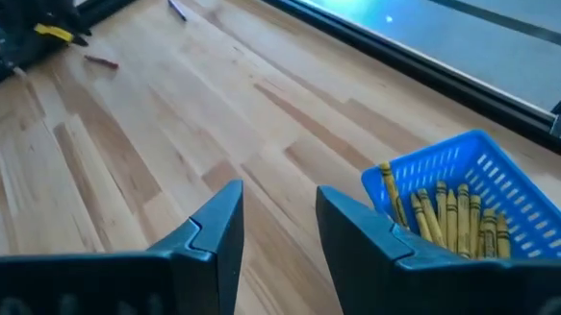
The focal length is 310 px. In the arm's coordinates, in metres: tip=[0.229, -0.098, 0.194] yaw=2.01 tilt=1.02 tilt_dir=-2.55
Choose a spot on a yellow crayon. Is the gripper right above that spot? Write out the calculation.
Yellow crayon: at (386, 171)
Where the gripper would land: (327, 301)
Offset right in the picture ≈ 0.063 m
Offset up in the picture ≈ 0.085 m
Picture right, in the arm's axes = (cos(yaw), sin(yaw)) = (cos(2.01), sin(2.01)) = (-0.425, 0.905)
Picture up, in the arm's axes = (-sin(yaw), cos(yaw)) = (-0.905, -0.425)
Move = offset right × picture right + offset up × picture up = 0.063 × (-0.425, 0.905) + 0.085 × (-0.905, -0.425) = (-0.104, 0.021) m
New position = tip + move = (0.229, -0.098) + (-0.104, 0.021) = (0.125, -0.077) m
Length of the move = √((-0.104)² + 0.021²) = 0.106 m
Lined up (within 0.02 m)? 0.106 ≥ 0.02, so no
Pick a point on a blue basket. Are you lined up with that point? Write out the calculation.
Blue basket: at (466, 159)
Where the gripper would land: (327, 301)
Offset right in the picture ≈ 0.140 m
Offset up in the picture ≈ 0.105 m
Picture right, in the arm's axes = (cos(yaw), sin(yaw)) = (cos(2.01), sin(2.01)) = (-0.425, 0.905)
Picture up, in the arm's axes = (-sin(yaw), cos(yaw)) = (-0.905, -0.425)
Move = offset right × picture right + offset up × picture up = 0.140 × (-0.425, 0.905) + 0.105 × (-0.905, -0.425) = (-0.155, 0.082) m
New position = tip + move = (0.229, -0.098) + (-0.155, 0.082) = (0.074, -0.016) m
Length of the move = √((-0.155)² + 0.082²) = 0.175 m
Lined up (within 0.02 m)? 0.175 ≥ 0.02, so no
